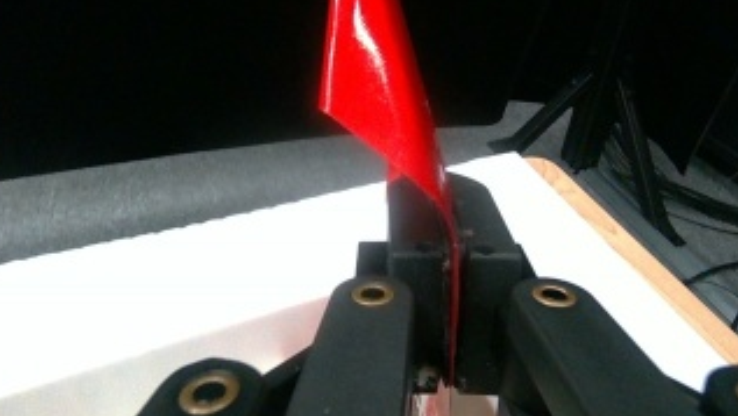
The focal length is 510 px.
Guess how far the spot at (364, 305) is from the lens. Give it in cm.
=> 7.0 cm
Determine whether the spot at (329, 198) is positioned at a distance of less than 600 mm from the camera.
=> Yes
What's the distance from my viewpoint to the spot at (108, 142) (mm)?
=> 1262 mm
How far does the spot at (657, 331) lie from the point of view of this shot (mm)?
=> 323 mm
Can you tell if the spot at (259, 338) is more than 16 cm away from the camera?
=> Yes
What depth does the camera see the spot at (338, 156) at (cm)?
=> 153.1 cm
